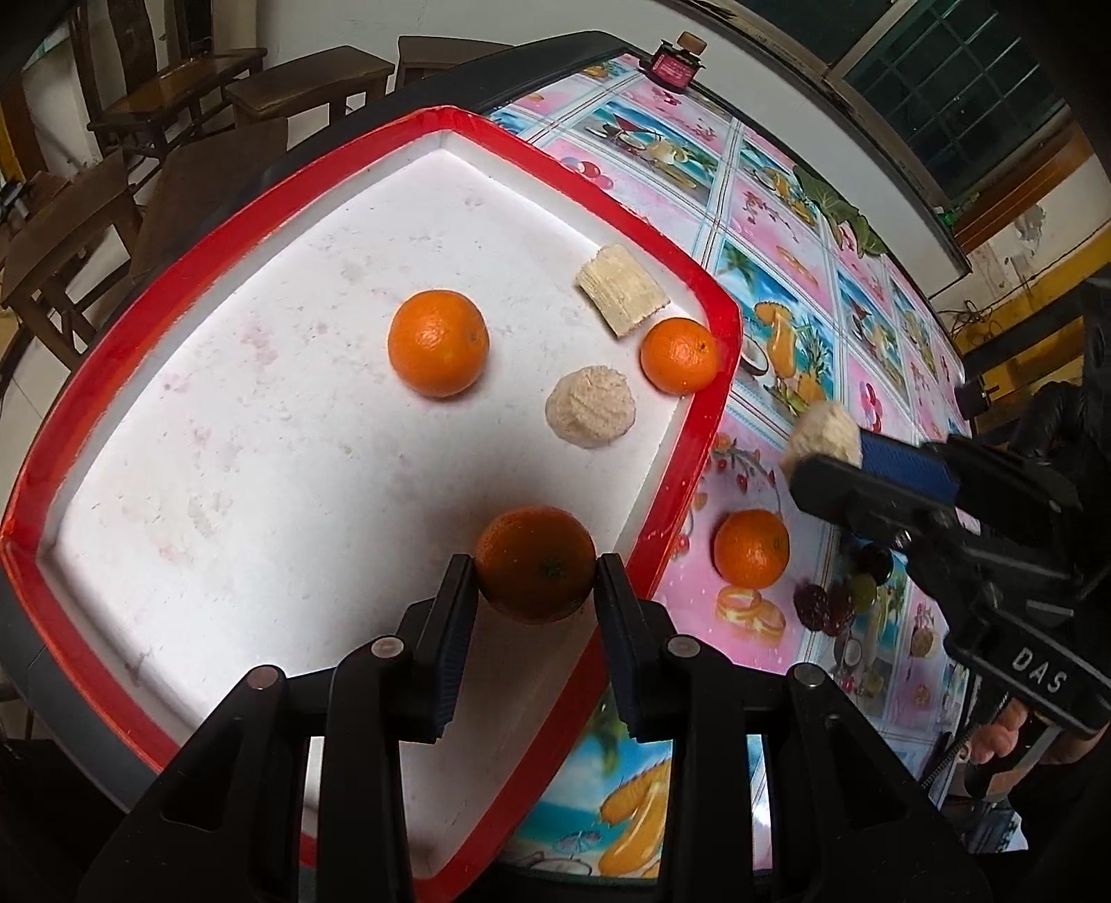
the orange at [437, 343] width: 3.3 cm
